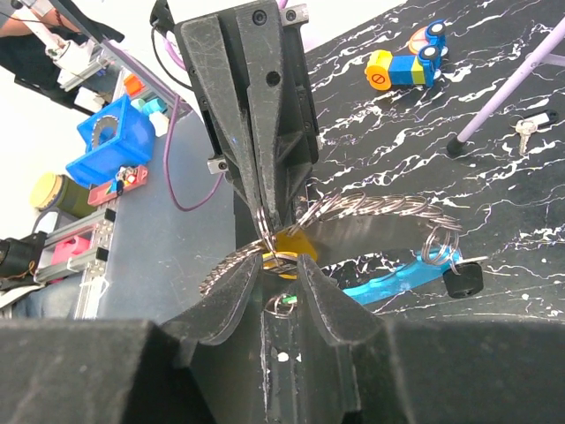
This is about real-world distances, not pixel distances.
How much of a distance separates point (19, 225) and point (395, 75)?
8.212 ft

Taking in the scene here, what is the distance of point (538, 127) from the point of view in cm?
46.5

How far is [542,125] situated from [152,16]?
1.622 feet

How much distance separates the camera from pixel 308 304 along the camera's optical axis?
3.63 inches

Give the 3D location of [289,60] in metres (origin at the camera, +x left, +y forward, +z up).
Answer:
(-0.004, 0.211, 0.095)

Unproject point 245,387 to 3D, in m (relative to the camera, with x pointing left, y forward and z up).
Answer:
(0.009, 0.088, -0.044)

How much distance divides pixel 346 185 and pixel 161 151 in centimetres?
54.6

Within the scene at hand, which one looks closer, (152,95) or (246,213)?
(246,213)

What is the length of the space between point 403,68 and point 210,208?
0.45 metres

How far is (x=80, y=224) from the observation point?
3.051 ft

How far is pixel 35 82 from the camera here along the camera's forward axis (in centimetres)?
148.7

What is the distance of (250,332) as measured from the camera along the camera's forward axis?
3.85 inches

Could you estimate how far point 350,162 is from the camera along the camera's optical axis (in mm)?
597

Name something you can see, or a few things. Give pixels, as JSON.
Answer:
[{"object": "yellow key", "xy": [290, 246]}]

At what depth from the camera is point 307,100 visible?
0.22m

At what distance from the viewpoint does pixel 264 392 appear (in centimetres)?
50.7

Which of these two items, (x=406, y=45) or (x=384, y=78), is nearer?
(x=384, y=78)
